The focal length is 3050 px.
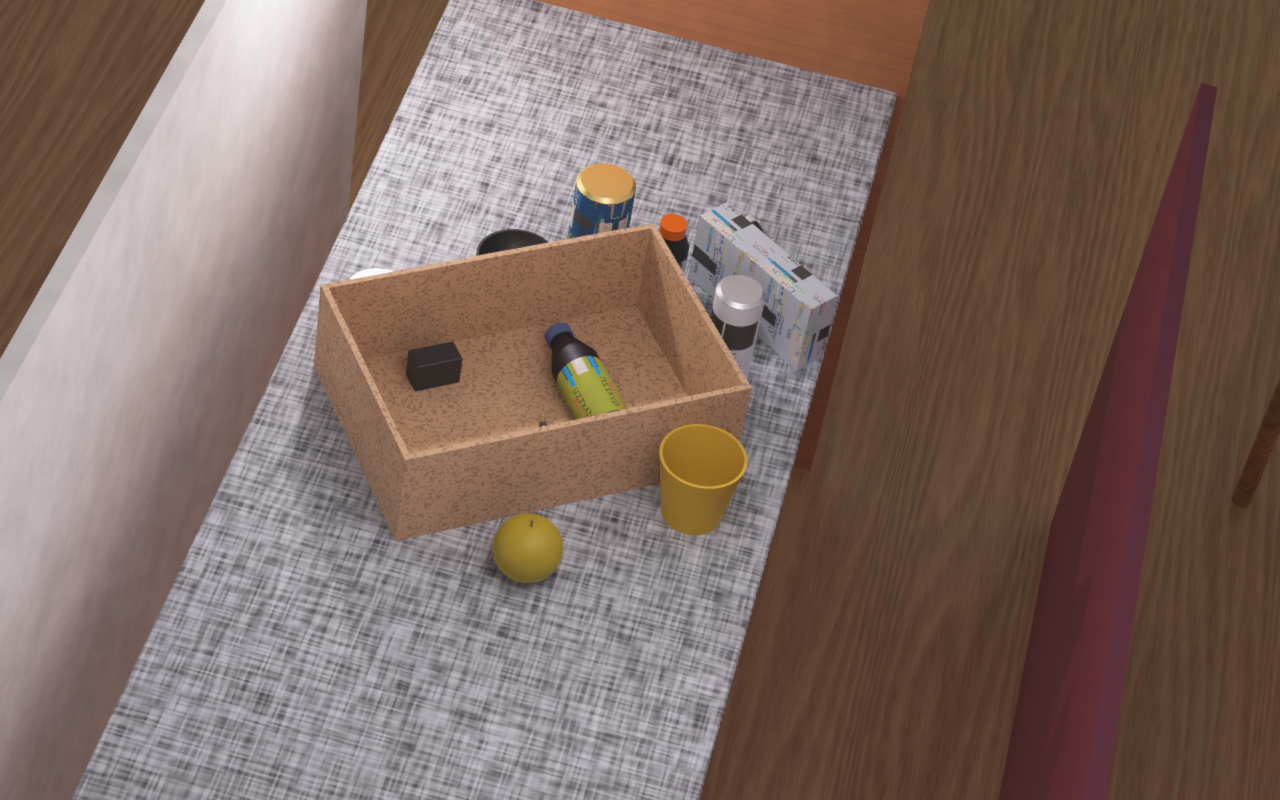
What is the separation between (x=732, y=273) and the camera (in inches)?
132.50

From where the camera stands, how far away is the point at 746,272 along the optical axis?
131.68 inches

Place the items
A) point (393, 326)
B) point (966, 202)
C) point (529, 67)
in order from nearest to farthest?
1. point (393, 326)
2. point (529, 67)
3. point (966, 202)

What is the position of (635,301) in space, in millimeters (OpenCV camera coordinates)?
(-5, -109, 3377)

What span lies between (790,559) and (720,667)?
1.039 m

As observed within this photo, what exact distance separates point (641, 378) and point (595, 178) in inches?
8.99

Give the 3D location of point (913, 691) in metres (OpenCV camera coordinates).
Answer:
(0.352, 0.375, 3.932)

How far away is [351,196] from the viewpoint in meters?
4.455

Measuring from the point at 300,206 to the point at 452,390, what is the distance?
23.48 inches

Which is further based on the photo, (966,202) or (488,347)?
(966,202)

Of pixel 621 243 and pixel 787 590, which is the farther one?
pixel 787 590

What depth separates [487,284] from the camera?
3.262m

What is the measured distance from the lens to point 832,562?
407.2 cm

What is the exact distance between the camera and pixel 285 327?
386.6cm

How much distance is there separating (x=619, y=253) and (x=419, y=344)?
0.238m

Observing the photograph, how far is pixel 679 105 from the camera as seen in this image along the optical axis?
11.958 ft

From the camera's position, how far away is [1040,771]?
3.349 metres
